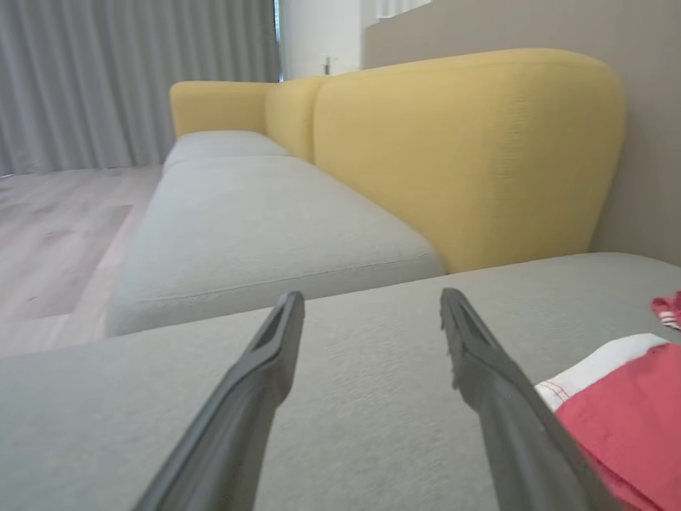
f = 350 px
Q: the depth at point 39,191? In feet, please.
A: Along the camera's viewing axis, point 39,191 is 8.0 feet out.
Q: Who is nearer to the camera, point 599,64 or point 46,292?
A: Between point 599,64 and point 46,292, the lens is nearest to point 599,64.
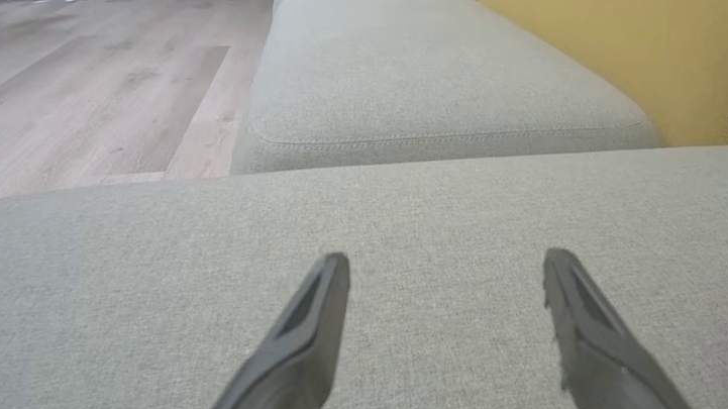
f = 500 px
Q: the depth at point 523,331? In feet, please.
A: Along the camera's viewing axis, point 523,331 is 0.8 feet out.
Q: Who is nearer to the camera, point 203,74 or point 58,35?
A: Between point 203,74 and point 58,35, the lens is nearest to point 203,74.
